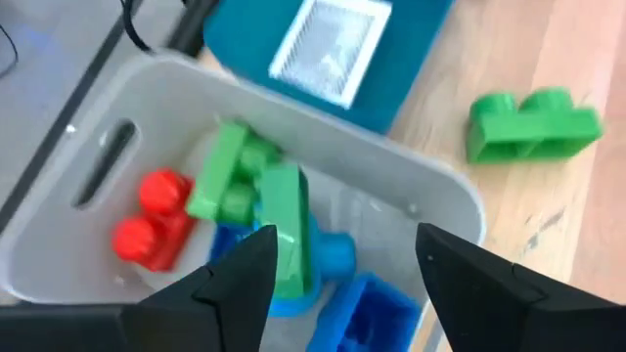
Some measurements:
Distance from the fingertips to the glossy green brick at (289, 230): 4.3 centimeters.
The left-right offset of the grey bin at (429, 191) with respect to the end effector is 4.7 centimeters right.
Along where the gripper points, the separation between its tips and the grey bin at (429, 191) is 5.0 centimeters.
